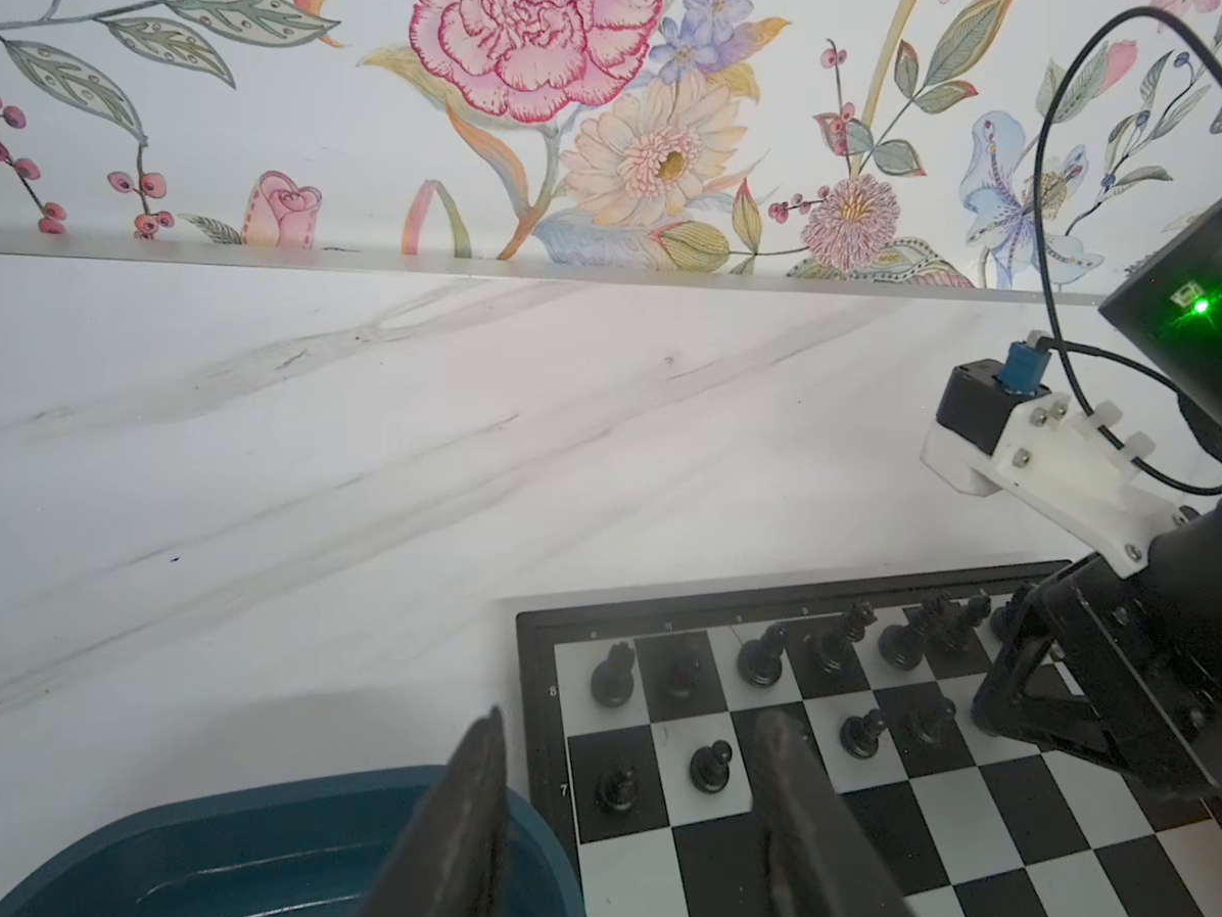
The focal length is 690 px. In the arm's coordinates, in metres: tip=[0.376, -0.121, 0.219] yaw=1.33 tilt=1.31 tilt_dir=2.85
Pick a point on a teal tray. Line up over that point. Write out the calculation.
Teal tray: pixel (193, 839)
Spot straight below the gripper: below the image
Error right in the image ~ -0.099 m
Error up in the image ~ 0.029 m
Image right, in the arm's axes = (cos(yaw), sin(yaw)) = (cos(1.33), sin(1.33)) = (0.238, 0.971)
Image up, in the arm's axes = (-sin(yaw), cos(yaw)) = (-0.971, 0.238)
Move = error right * image right + error up * image up = -0.099 * (0.238, 0.971) + 0.029 * (-0.971, 0.238) = (-0.052, -0.089) m
Target = tip + move = (0.376, -0.121) + (-0.052, -0.089) = (0.324, -0.210) m
Length of the move = sqrt((-0.052)**2 + (-0.089)**2) = 0.103 m
Lined up already (within 0.02 m)? 0.103 >= 0.02, so no
